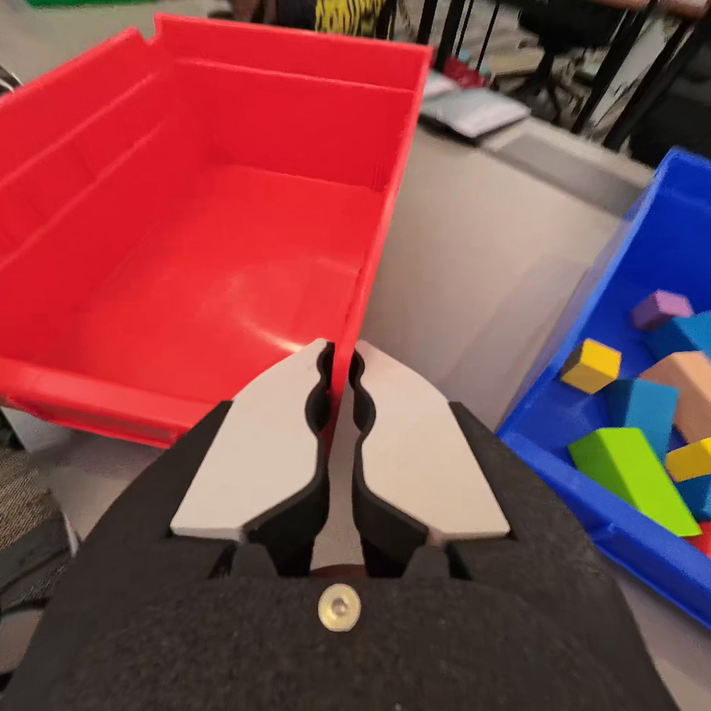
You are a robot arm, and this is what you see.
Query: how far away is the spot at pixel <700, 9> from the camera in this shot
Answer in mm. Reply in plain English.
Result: Along the camera's viewing axis, the spot at pixel <700, 9> is 1454 mm out.
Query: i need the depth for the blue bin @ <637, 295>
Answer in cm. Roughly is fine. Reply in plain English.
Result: In this image, the depth of the blue bin @ <637, 295> is roughly 34 cm.
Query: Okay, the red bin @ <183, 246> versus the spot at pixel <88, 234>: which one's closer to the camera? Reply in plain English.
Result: Comparing the red bin @ <183, 246> and the spot at pixel <88, 234>, the smaller distance from the camera belongs to the spot at pixel <88, 234>.
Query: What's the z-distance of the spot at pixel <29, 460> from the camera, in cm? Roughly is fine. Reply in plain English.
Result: In this image, the depth of the spot at pixel <29, 460> is roughly 80 cm.
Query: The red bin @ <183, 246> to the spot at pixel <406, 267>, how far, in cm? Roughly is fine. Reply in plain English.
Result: From the red bin @ <183, 246> to the spot at pixel <406, 267> it is 20 cm.
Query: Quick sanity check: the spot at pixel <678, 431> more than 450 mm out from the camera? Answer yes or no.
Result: no
